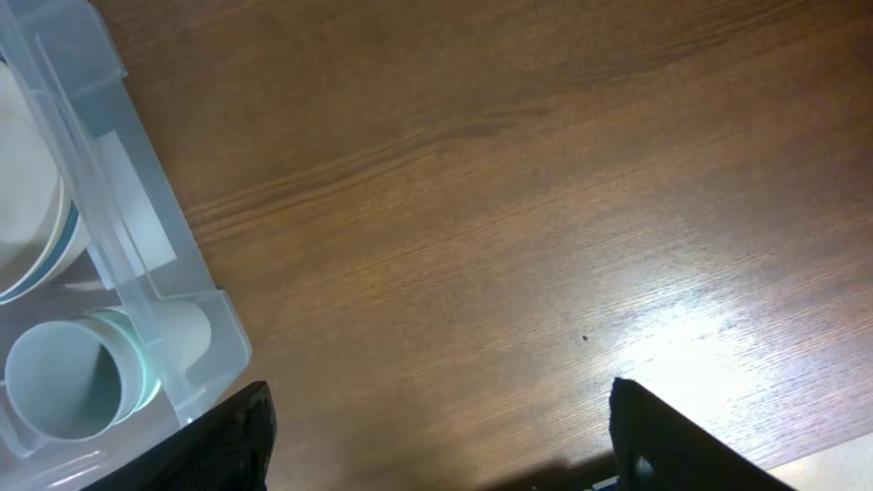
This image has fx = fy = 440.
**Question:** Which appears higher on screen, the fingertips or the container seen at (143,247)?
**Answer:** the container seen at (143,247)

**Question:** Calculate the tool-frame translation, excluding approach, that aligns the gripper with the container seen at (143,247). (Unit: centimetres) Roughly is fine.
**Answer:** left by 26; down by 9

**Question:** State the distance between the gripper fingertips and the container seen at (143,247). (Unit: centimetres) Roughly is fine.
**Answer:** 39

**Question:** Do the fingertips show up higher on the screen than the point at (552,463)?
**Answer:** yes

